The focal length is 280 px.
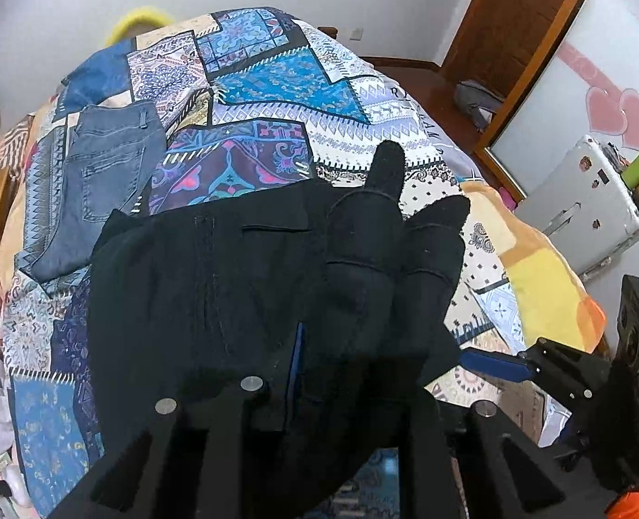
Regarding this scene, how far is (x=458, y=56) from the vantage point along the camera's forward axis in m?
1.580

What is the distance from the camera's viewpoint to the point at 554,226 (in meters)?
0.745

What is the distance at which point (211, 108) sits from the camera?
312 mm

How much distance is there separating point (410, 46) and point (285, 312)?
7.490ft

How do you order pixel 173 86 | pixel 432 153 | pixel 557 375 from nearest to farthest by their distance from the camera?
pixel 557 375, pixel 432 153, pixel 173 86

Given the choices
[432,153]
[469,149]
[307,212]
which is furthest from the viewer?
[469,149]

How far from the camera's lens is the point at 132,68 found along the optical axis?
1.335 ft

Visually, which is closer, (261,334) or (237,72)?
(261,334)

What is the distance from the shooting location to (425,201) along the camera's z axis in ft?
1.217

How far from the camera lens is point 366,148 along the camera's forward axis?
40.7 centimetres

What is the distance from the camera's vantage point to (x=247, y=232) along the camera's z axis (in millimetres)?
215

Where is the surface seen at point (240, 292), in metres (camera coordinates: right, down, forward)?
(-0.054, 0.022, 0.189)

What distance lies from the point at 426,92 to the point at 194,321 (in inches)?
79.12

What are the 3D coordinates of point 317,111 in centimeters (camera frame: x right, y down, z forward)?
(-0.4, -22.3, 38.7)

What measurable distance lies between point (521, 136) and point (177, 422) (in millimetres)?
1513

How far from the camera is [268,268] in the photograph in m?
0.203

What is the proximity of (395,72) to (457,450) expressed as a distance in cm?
218.7

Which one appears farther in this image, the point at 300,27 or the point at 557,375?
the point at 300,27

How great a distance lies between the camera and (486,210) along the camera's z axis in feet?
1.213

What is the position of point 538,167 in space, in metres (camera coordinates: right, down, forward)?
(1.014, -0.431, 0.978)

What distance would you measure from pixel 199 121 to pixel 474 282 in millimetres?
405

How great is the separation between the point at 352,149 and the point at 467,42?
6.865 ft
